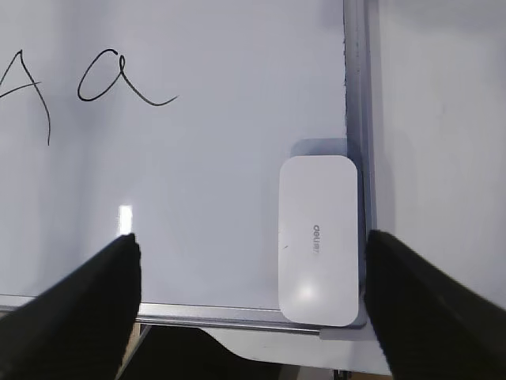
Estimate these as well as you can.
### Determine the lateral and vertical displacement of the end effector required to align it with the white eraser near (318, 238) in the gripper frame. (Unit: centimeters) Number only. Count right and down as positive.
5.4, 9.3

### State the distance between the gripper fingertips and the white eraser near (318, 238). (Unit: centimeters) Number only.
18.3

